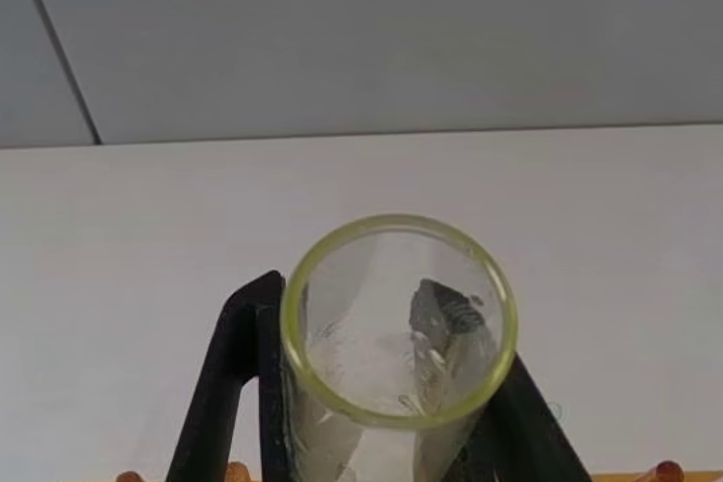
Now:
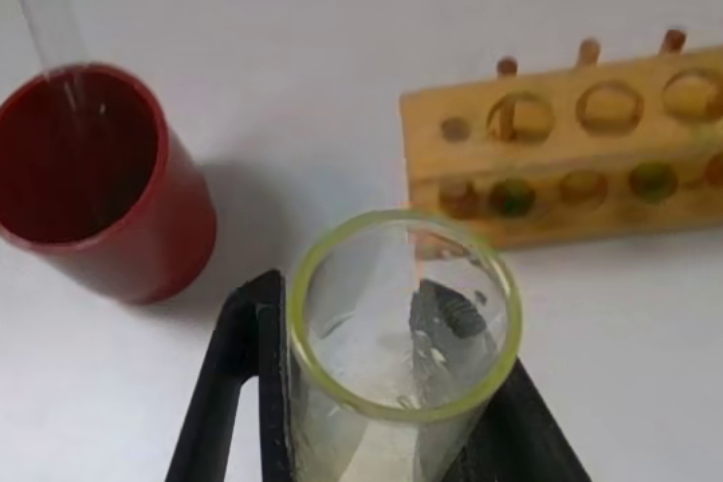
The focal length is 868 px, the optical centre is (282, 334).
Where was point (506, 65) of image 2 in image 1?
[130, 480]
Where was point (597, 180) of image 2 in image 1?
out of view
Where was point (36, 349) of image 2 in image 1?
out of view
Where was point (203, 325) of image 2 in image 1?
out of view
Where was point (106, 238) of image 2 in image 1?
out of view
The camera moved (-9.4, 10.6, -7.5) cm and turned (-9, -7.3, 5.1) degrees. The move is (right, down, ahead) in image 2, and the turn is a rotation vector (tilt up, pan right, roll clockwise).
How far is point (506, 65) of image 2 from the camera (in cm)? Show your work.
In image 1: (130, 480)
Lens distortion: small
Without the rotation = (130, 480) rotated by (9, 7.3, -5.1) degrees = (251, 349)
Disparity in y = 349 − 65 = 284 px
Pixels from centre = 349 − 334 = 15 px
Depth = (focal length × move down − pixels from centre × move ahead) ÷ disparity = (868 × 10.6 − 15 × (-7.5)) ÷ 284 = (9200.8 − (-112.5)) ÷ 284 = 9313.3 ÷ 284 = 32.8 cm
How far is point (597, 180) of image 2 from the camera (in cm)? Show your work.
In image 1: out of view, so can't triangulate
Estimated depth ≈ 37.8 cm
